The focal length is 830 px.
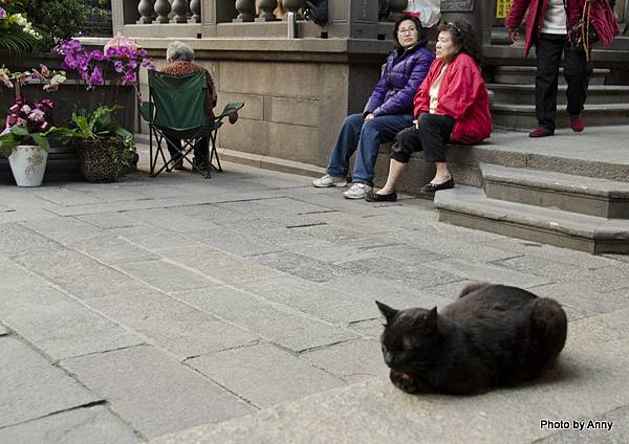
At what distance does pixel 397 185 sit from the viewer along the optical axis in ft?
26.7

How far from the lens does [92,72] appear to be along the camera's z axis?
345 inches

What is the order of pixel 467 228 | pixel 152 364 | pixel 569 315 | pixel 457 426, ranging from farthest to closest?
pixel 467 228 > pixel 569 315 > pixel 152 364 > pixel 457 426

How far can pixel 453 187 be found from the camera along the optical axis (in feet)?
24.2

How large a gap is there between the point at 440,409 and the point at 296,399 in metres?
0.55

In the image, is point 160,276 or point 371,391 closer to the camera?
point 371,391

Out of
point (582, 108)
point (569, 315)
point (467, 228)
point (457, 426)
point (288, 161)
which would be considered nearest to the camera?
point (457, 426)

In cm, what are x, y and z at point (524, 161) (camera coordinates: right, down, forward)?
(177, -51, 700)

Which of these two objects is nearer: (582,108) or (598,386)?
(598,386)

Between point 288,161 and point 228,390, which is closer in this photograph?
point 228,390

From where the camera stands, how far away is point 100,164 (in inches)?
334

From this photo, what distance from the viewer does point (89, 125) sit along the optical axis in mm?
8430

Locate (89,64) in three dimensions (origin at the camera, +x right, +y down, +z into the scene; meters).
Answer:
(-2.39, -1.68, 8.85)

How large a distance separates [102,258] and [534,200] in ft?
10.7

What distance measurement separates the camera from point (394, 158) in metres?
7.47

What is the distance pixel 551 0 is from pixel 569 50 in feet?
1.58

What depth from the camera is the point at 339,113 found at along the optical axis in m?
8.88

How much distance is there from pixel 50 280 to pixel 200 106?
4.33 meters

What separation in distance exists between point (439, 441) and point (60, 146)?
6.72 m

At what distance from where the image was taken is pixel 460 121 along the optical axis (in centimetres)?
738

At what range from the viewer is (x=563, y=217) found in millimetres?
5988

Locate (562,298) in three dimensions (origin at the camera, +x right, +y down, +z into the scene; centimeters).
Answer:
(135, 42, 453)

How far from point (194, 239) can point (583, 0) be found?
4.09 m
